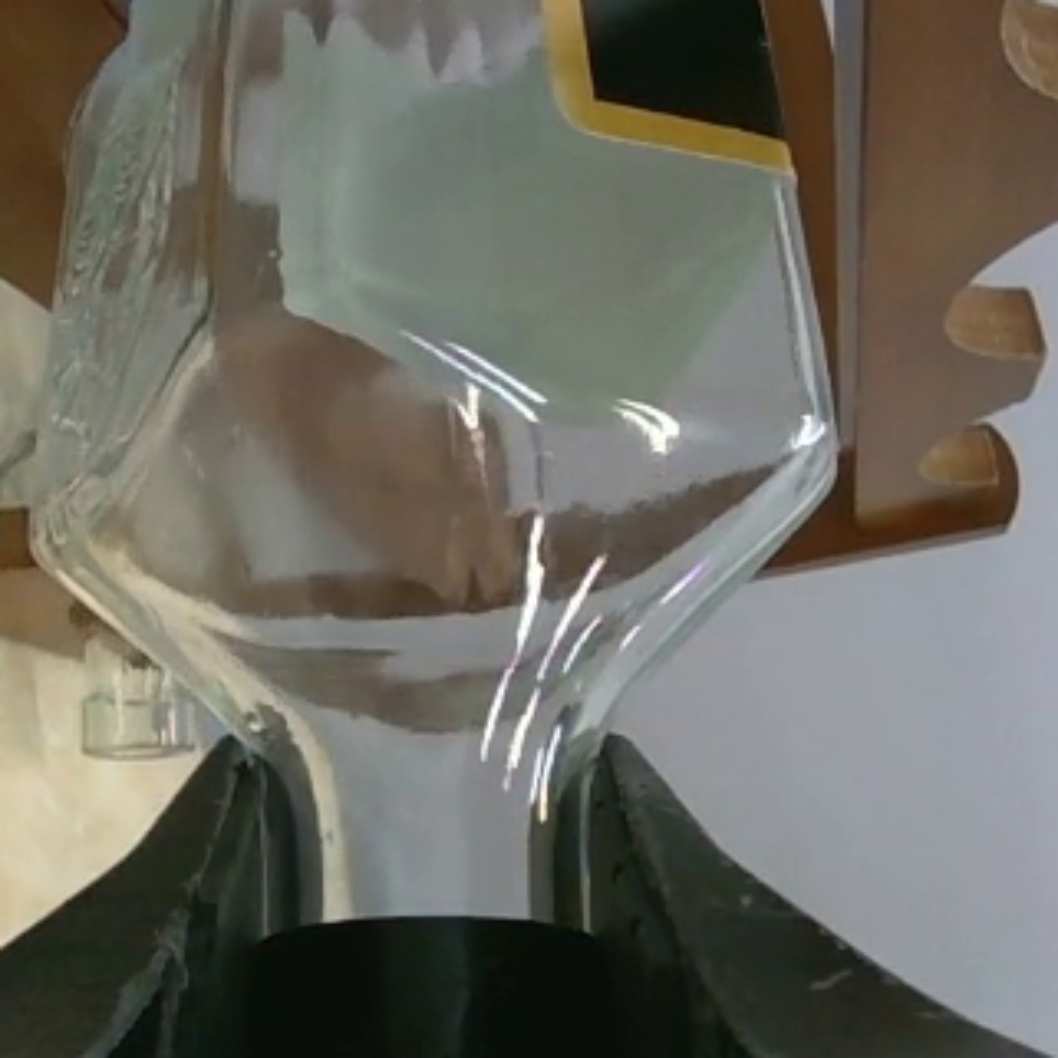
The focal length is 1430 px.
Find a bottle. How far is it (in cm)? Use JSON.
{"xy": [436, 426], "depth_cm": 11.8}
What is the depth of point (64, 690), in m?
0.412
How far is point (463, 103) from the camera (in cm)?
12.7
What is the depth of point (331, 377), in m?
0.119
